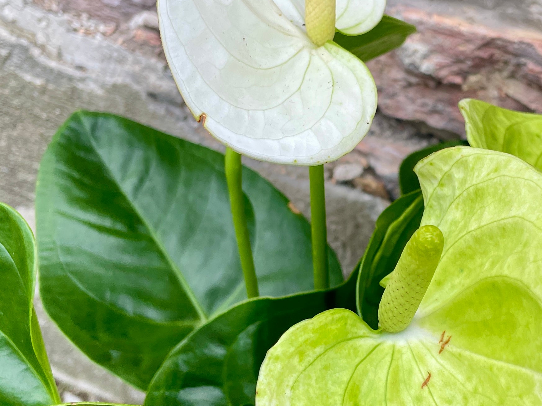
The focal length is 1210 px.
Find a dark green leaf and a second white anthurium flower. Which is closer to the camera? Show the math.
Dark green leaf: pixel (151, 241), depth: about 45.3 cm
Second white anthurium flower: pixel (263, 31), depth: about 33.0 cm
Depths: 33.0 < 45.3
Answer: second white anthurium flower
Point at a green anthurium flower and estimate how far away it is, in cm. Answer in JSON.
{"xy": [448, 368], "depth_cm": 31.4}
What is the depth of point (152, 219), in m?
0.46
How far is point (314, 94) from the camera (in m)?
0.33
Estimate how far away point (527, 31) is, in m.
0.47
